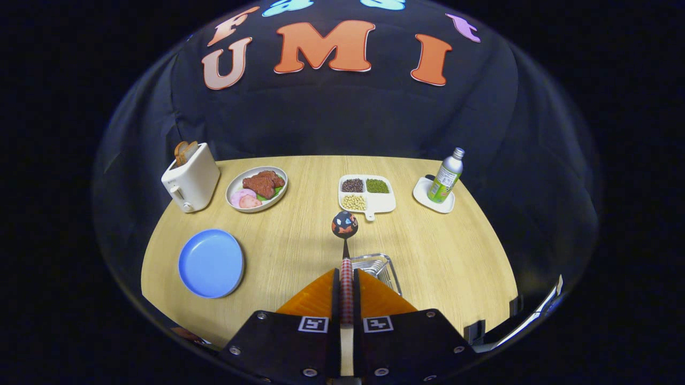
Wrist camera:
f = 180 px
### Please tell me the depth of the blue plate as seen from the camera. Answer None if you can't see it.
0.298 m.

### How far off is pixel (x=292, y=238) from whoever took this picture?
0.385 m.

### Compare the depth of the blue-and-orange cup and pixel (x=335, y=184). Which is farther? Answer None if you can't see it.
None

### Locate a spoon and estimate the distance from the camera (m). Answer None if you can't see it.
(x=345, y=230), 0.203 m

